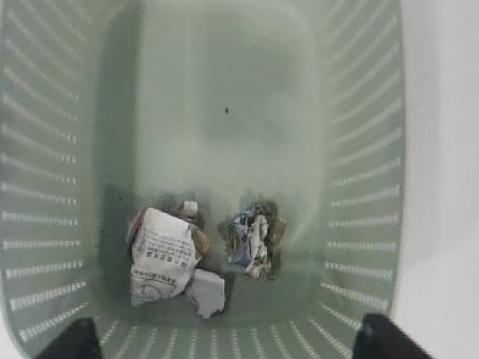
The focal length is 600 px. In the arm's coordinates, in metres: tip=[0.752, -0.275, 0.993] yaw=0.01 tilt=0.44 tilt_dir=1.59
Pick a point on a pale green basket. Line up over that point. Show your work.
Pale green basket: at (218, 72)
Spot straight below the gripper: (219, 262)
Gap right in the image ≈ 0.000 m
Gap up in the image ≈ 0.102 m
Image right, in the arm's axes = (cos(yaw), sin(yaw)) = (cos(0.01), sin(0.01)) = (1.000, 0.010)
Image up, in the arm's axes = (-sin(yaw), cos(yaw)) = (-0.010, 1.000)
Move = gap right × image right + gap up × image up = 0.000 × (1.000, 0.010) + 0.102 × (-0.010, 1.000) = (-0.001, 0.102) m
Goal = tip + move = (0.752, -0.275) + (-0.001, 0.102) = (0.751, -0.173) m
Length of the move = √((-0.001)² + 0.102²) = 0.102 m
Already lined up (within 0.02 m)? 0.102 ≥ 0.02, so no
